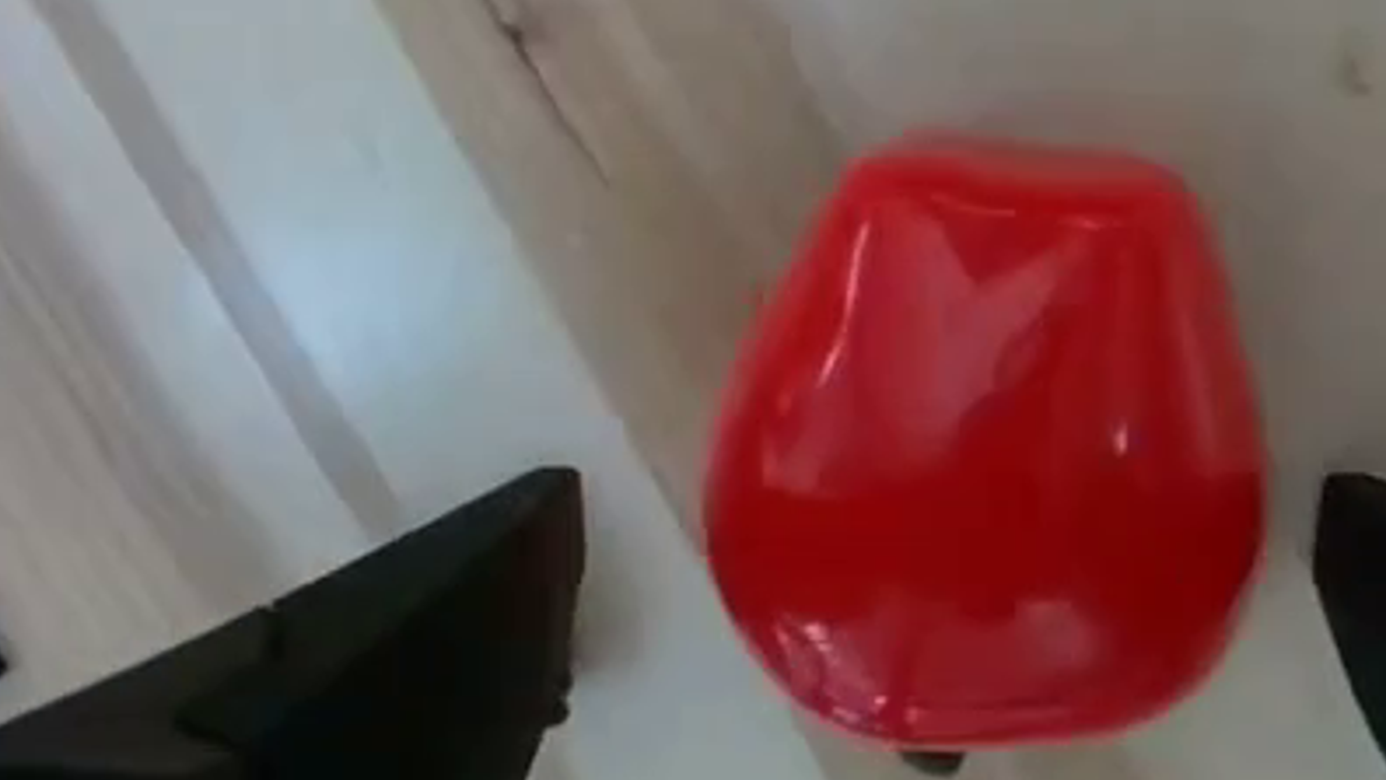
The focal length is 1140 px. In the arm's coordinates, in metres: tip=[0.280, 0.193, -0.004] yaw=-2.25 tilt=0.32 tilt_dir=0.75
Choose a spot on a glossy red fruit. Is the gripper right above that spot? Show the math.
Glossy red fruit: pixel (988, 442)
Going straight down, the gripper lands at: (962, 520)
Offset right in the image: about 0.004 m
Offset up in the image: about 0.012 m
Image right, in the arm's axes = (cos(yaw), sin(yaw)) = (cos(-2.25), sin(-2.25)) = (-0.628, -0.778)
Image up, in the arm's axes = (-sin(yaw), cos(yaw)) = (0.778, -0.628)
Move = offset right * image right + offset up * image up = 0.004 * (-0.628, -0.778) + 0.012 * (0.778, -0.628) = (0.007, -0.011) m
Goal = tip + move = (0.280, 0.193) + (0.007, -0.011) = (0.287, 0.182) m
Length of the move = sqrt(0.007^2 + (-0.011)^2) = 0.013 m
Lined up (within 0.02 m)? 0.013 < 0.02, so yes
